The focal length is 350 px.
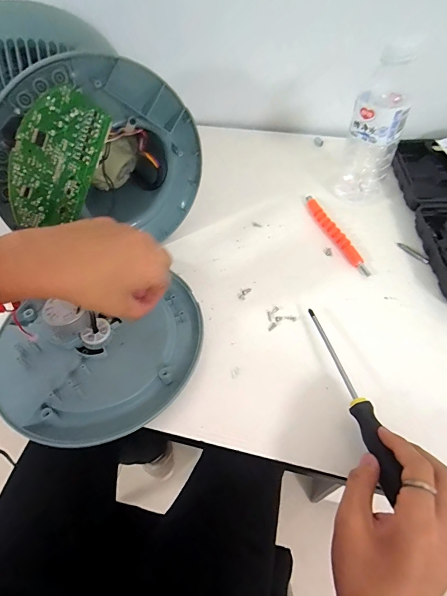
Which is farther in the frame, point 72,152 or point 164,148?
point 164,148

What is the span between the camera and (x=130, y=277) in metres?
0.303

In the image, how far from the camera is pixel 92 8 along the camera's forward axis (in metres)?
0.485

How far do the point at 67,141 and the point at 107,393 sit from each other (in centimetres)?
26.2

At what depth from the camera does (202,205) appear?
558 mm

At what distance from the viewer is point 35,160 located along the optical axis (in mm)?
341

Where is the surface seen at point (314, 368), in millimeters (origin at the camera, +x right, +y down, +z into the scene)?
(104, 80, 403)

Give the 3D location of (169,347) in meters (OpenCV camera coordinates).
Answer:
(-0.062, 0.057, 0.400)

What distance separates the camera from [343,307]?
444mm

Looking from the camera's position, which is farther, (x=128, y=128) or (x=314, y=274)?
(x=314, y=274)

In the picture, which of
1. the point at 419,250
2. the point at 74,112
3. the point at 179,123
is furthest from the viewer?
the point at 419,250

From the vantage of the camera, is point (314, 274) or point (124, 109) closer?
point (124, 109)

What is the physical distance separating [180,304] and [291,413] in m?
0.183

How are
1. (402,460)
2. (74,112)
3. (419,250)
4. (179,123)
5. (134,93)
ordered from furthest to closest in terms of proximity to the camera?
1. (419,250)
2. (179,123)
3. (134,93)
4. (74,112)
5. (402,460)

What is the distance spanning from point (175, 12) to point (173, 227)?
32.3cm

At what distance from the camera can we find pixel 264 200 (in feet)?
1.854

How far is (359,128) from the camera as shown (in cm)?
46.4

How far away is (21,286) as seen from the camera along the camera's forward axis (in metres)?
0.258

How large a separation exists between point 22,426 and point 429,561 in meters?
0.369

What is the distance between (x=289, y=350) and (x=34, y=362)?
29.1cm

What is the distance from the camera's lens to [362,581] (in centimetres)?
24.3

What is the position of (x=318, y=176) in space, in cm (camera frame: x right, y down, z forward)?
(16.1, -20.4, 59.4)
